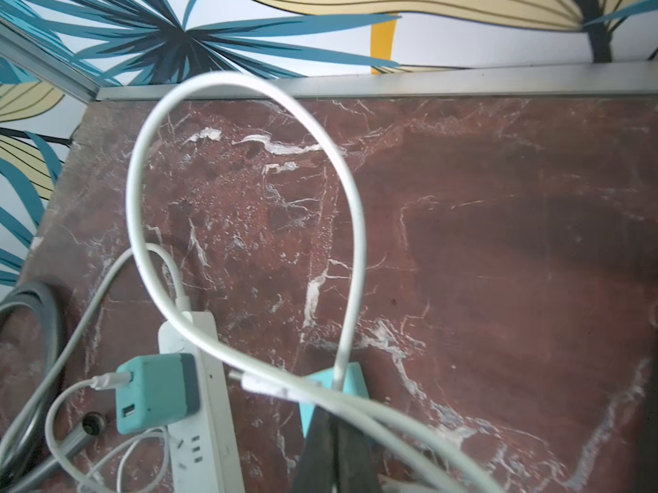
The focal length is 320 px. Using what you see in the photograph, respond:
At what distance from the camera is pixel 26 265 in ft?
1.487

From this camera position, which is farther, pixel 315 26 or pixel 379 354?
pixel 315 26

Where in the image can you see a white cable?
(228, 77)

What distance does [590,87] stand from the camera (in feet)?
0.669

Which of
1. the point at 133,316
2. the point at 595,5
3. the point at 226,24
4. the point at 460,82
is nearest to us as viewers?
the point at 595,5

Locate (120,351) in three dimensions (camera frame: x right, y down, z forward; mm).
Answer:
(-212, 99, 329)

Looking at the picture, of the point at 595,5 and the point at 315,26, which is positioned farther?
the point at 315,26

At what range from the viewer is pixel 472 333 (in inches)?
7.69

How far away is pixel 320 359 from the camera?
0.233m

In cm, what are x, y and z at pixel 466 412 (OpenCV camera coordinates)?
(7.9, 9.0, 18.8)

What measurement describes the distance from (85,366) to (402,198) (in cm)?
36.6

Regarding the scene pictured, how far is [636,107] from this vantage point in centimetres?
18.4

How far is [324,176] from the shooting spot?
0.267 m

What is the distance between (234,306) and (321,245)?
93mm

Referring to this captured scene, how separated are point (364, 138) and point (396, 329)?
141 mm

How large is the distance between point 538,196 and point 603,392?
0.104 meters

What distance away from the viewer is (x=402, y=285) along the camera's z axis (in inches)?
8.64

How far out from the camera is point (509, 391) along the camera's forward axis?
181 millimetres
